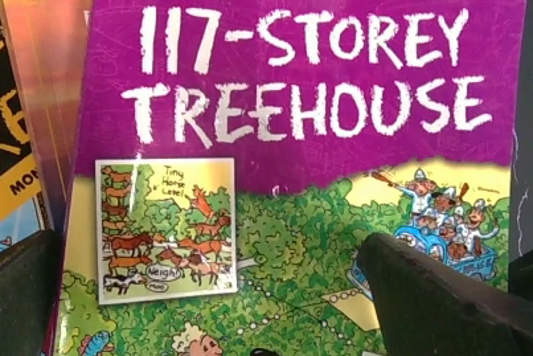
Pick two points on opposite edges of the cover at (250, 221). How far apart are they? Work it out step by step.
True size ≈ 12.9 cm
Edge pixels: (71, 201), (505, 251)
Size in the image = √((505 - 71)² + (251 - 201)²) = 437 px
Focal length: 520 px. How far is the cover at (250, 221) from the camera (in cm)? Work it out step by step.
Distance = focal length · true size / size in the image = 520 · 12.9 / 437 = 15.4 cm
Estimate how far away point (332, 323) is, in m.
0.15
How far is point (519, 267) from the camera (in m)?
0.16
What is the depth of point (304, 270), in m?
0.15
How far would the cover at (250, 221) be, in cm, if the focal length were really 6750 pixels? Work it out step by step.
Distance = focal length · true size / size in the image = 6750 · 12.9 / 437 = 199.3 cm
